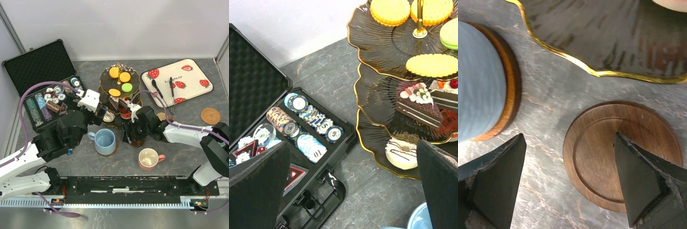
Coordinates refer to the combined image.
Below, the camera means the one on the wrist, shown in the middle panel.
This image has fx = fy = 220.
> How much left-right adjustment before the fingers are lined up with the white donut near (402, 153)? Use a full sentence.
In the left-right direction, the white donut near (402, 153) is displaced from the claw by 0.085m to the right.
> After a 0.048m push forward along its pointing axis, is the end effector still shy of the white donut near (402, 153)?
Yes.
